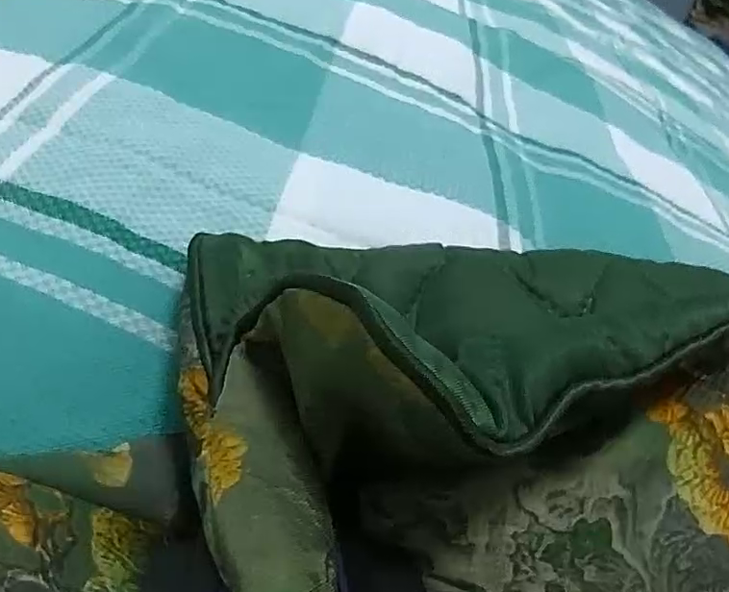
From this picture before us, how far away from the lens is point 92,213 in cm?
13.0

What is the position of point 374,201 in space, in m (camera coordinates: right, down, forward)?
(0.003, -0.029, 0.180)

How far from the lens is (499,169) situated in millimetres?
232

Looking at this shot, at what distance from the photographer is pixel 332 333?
0.091 metres

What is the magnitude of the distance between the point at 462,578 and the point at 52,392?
3.17 inches

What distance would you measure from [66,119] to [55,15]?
92mm

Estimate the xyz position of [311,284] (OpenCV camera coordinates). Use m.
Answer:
(-0.008, -0.002, 0.091)

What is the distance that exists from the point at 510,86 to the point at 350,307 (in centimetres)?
25.6

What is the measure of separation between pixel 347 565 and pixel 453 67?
263mm

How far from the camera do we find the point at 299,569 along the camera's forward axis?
3.04 inches

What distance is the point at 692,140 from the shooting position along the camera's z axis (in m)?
0.407

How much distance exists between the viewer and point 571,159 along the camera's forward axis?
0.272m

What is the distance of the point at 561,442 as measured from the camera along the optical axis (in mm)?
101

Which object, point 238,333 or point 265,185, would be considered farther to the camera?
point 265,185

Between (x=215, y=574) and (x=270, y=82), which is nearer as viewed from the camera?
(x=215, y=574)

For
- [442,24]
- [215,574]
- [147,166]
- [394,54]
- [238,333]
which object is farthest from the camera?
[442,24]

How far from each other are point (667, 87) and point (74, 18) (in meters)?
0.545

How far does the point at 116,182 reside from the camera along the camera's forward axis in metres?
0.140

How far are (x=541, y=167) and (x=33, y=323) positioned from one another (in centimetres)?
21.4

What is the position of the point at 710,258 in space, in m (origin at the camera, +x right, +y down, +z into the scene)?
(0.175, -0.022, 0.262)

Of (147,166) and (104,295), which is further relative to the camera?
(147,166)

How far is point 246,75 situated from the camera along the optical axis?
20.4 centimetres

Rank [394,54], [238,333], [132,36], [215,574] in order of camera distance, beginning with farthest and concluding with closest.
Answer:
1. [394,54]
2. [132,36]
3. [238,333]
4. [215,574]
